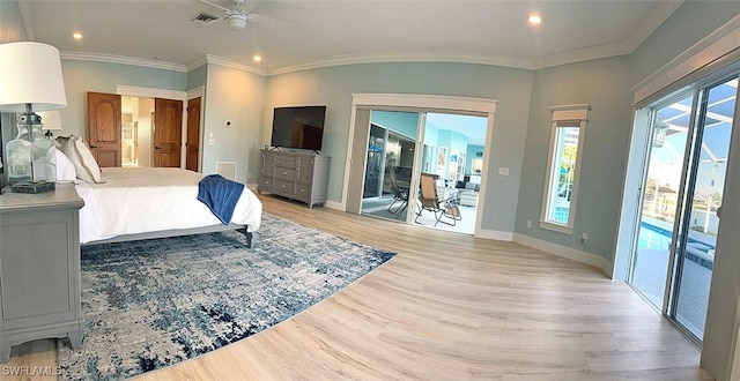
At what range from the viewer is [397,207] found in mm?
6520

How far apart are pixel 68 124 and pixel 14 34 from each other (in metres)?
4.39

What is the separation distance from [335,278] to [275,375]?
4.39 feet

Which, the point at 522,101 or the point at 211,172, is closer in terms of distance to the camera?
the point at 522,101

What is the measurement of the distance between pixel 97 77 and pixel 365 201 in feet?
20.2

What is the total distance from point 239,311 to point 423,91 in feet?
14.4

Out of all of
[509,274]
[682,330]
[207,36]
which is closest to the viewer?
[682,330]

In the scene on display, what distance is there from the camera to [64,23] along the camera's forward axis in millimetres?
5125

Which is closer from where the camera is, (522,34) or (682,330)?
(682,330)

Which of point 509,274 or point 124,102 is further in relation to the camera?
point 124,102

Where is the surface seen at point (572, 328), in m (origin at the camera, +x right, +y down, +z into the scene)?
(1.46, 0.99, 2.46)

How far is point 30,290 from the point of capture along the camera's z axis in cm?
165

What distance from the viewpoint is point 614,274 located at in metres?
3.70

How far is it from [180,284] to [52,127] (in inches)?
167

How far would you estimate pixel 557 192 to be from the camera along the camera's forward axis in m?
4.77

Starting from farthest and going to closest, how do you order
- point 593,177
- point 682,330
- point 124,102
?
point 124,102, point 593,177, point 682,330

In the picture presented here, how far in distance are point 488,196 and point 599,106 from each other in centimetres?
183

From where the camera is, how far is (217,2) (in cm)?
412

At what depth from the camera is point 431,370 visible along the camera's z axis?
1.83m

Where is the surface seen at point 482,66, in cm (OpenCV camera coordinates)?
(170, -187, 517)

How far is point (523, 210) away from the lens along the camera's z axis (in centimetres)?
509

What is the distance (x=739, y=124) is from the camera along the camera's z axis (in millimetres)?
2059

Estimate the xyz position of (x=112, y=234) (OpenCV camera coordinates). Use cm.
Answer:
(-206, 36, 275)
